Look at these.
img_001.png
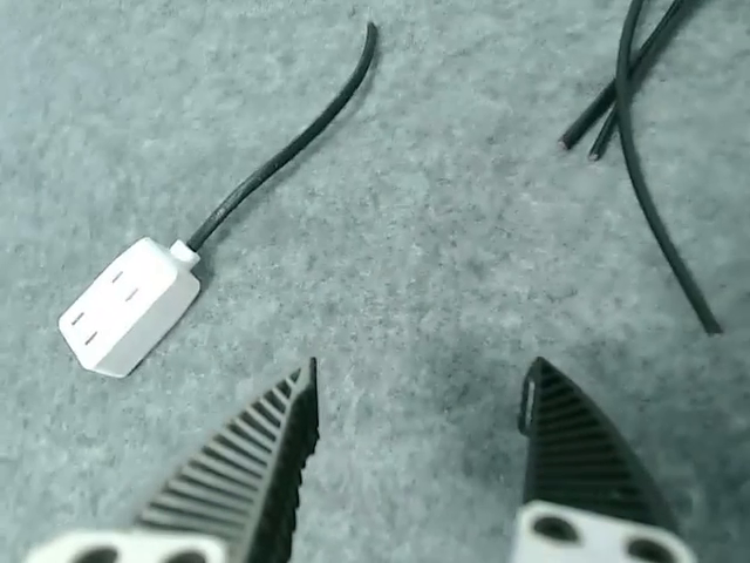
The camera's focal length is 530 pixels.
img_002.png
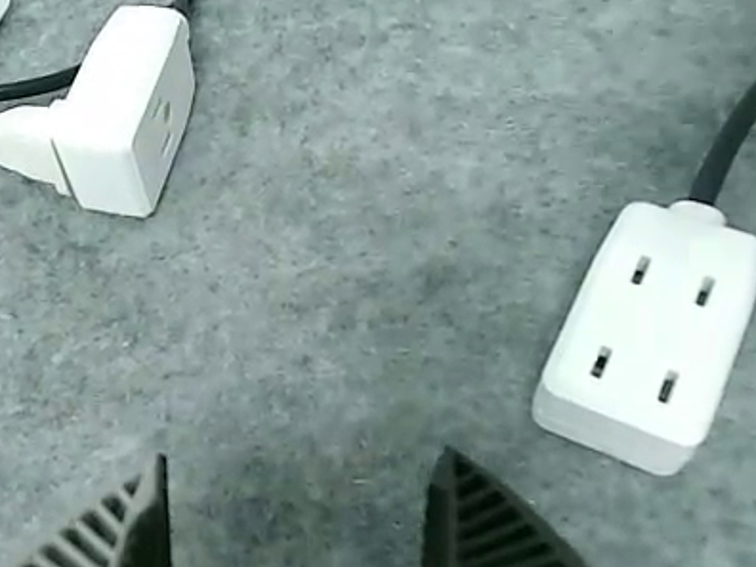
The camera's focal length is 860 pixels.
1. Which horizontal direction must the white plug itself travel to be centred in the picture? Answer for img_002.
Left.
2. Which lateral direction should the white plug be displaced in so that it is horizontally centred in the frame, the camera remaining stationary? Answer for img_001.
Right.
